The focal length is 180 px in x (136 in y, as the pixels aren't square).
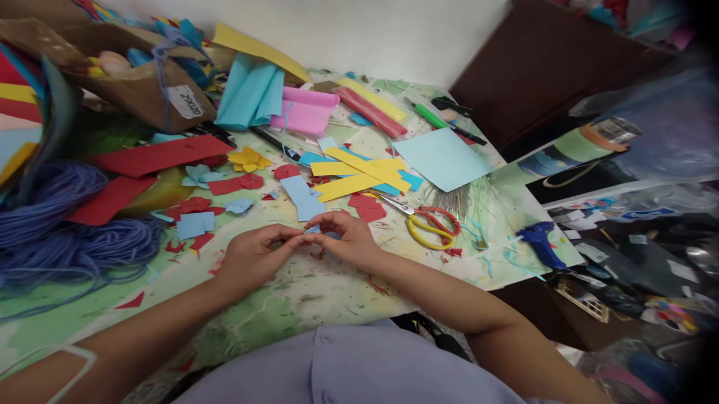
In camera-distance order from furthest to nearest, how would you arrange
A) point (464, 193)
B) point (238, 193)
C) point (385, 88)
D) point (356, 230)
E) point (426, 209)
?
1. point (385, 88)
2. point (464, 193)
3. point (426, 209)
4. point (238, 193)
5. point (356, 230)

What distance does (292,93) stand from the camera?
1.292ft

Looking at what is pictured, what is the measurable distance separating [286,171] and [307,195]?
70 millimetres

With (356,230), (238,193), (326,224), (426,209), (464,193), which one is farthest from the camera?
(464,193)

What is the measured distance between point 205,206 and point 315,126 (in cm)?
28.4

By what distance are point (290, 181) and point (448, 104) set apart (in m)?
0.64

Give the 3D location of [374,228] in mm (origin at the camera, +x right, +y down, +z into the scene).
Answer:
(23, 60, 321)

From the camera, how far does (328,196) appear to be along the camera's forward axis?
0.33 metres

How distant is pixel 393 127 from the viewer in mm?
445

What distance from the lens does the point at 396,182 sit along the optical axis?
1.233 ft

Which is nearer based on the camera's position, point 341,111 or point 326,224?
point 326,224

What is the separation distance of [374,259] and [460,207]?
266mm

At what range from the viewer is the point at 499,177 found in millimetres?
446

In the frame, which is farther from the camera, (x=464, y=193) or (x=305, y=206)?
(x=464, y=193)

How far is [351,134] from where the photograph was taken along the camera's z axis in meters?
0.44

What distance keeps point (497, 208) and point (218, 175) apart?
1.929ft

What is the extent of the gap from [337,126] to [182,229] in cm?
41.4

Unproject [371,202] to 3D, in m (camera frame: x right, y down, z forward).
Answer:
(0.019, -0.001, 0.346)

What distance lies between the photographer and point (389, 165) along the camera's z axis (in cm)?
39.4

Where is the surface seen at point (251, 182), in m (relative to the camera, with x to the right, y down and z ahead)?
(-0.198, -0.049, 0.315)

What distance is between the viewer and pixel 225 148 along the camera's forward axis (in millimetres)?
314

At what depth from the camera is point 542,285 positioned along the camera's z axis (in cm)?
66.6

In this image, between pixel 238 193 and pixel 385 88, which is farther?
pixel 385 88
